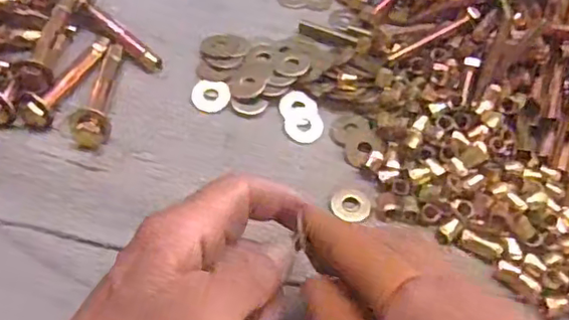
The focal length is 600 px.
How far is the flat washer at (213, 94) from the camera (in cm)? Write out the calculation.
Edges: (190, 96), (230, 96)
True size ~ 2.2 cm
Apparent size = 230 - 190 = 40 px
Depth = focal length * true size / apparent size = 600 * 2.2 / 40 = 33.0 cm
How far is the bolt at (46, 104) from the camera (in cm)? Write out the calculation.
Edges: (100, 37), (31, 128)
True size ~ 6.0 cm
Apparent size = sqrt((100 - 31)**2 + (128 - 37)**2) = 114 px
Depth = focal length * true size / apparent size = 600 * 6.0 / 114 = 31.6 cm
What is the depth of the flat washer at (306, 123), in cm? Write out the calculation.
Edges: (283, 125), (323, 125)
True size ~ 2.2 cm
Apparent size = 323 - 283 = 40 px
Depth = focal length * true size / apparent size = 600 * 2.2 / 40 = 33.0 cm
